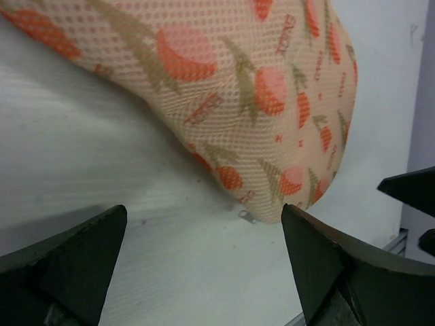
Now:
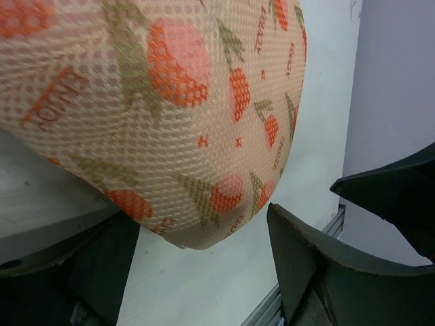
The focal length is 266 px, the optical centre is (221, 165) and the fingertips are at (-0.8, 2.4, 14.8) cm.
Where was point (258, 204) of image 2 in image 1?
[314, 197]
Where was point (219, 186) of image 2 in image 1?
[286, 173]
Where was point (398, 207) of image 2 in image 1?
out of view
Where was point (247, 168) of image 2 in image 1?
[306, 164]
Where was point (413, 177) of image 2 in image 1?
out of view
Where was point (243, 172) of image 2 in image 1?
[303, 167]
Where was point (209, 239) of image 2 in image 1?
[276, 215]
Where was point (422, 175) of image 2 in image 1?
out of view
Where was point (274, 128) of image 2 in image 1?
[328, 137]
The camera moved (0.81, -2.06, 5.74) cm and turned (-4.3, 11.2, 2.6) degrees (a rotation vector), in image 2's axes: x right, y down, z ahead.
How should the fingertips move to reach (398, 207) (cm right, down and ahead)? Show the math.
In image 1: out of view, so can't triangulate
Estimated depth ≈ 22.5 cm
Right of the camera ≈ 15.2 cm
Down from the camera ≈ 3.6 cm
Offset = (right, down, depth) - fingertips = (15.2, 3.6, 22.5) - (-0.8, 2.4, 14.8) = (16.0, 1.2, 7.7) cm
Is that point where the fingertips would close? no
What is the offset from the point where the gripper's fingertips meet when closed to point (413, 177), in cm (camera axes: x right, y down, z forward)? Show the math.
In image 1: out of view, so can't triangulate
Estimated depth ≈ 21.1 cm
Right of the camera ≈ 15.4 cm
Down from the camera ≈ 1.0 cm
Offset = (right, down, depth) - fingertips = (15.4, 1.0, 21.1) - (-0.8, 2.4, 14.8) = (16.2, -1.4, 6.3) cm
Is that point where the fingertips would close? no
